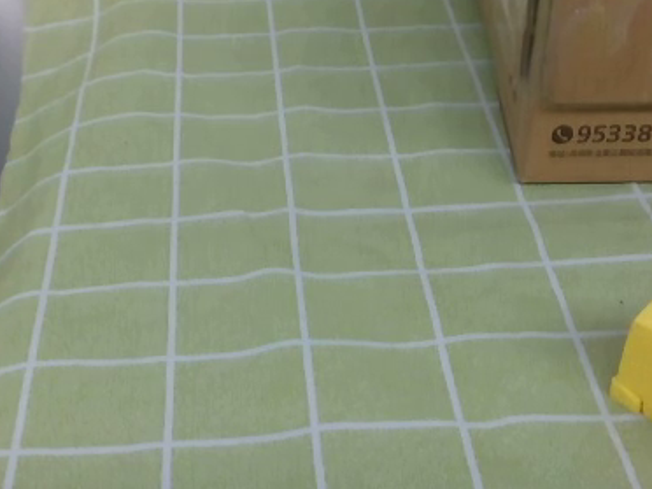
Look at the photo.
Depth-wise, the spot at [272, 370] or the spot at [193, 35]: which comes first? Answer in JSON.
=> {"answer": "spot at [272, 370]"}
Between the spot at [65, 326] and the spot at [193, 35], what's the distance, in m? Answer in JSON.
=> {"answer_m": 0.229}
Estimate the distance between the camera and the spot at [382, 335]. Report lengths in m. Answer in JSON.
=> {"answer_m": 0.381}
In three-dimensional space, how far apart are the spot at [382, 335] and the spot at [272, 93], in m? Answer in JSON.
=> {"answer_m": 0.179}
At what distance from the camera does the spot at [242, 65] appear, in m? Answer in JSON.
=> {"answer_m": 0.537}
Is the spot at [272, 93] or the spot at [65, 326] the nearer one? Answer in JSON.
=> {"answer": "spot at [65, 326]"}
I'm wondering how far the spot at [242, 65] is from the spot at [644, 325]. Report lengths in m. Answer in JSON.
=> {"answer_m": 0.271}
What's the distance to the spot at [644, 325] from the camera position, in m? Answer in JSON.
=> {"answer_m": 0.338}
